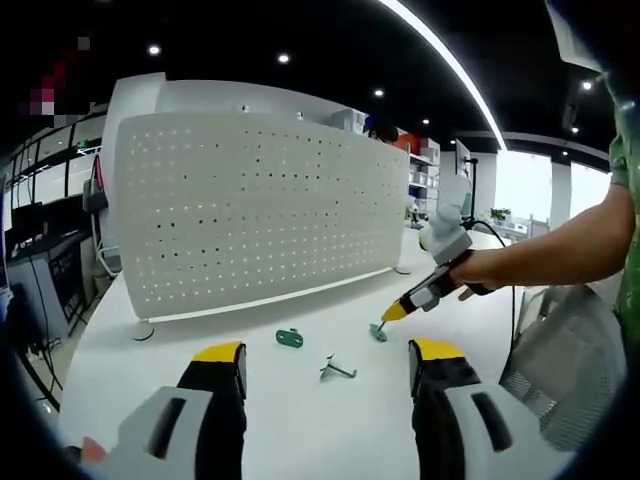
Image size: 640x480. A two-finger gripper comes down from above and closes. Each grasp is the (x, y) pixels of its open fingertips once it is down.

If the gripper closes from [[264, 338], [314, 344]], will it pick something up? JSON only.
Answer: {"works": true}

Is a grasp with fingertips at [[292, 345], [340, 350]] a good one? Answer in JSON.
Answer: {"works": false, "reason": "finger_hits_object"}

